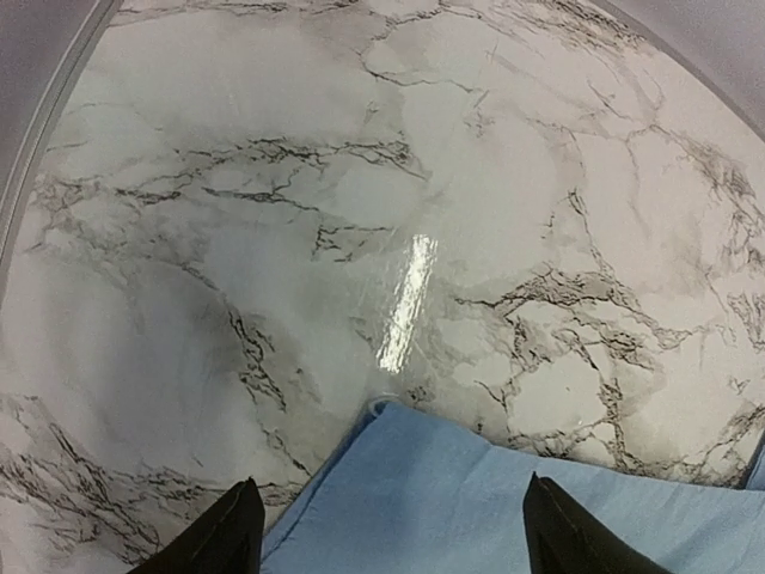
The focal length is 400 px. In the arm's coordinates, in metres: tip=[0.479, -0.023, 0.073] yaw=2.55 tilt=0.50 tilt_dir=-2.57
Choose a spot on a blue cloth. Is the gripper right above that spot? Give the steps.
Blue cloth: at (415, 496)
Spot straight below the gripper: (360, 432)
Gap right in the picture ≈ 0.023 m
Gap up in the picture ≈ -0.032 m
Picture right, in the arm's axes = (cos(yaw), sin(yaw)) = (cos(2.55), sin(2.55)) = (-0.830, 0.558)
Picture up, in the arm's axes = (-sin(yaw), cos(yaw)) = (-0.558, -0.830)
Move = gap right × picture right + gap up × picture up = 0.023 × (-0.830, 0.558) + (-0.032) × (-0.558, -0.830) = (-0.001, 0.039) m
Target = tip + move = (0.479, -0.023) + (-0.001, 0.039) = (0.478, 0.016) m
Length of the move = √((-0.001)² + 0.039²) = 0.039 m
Lined up (within 0.02 m)? 0.039 ≥ 0.02, so no
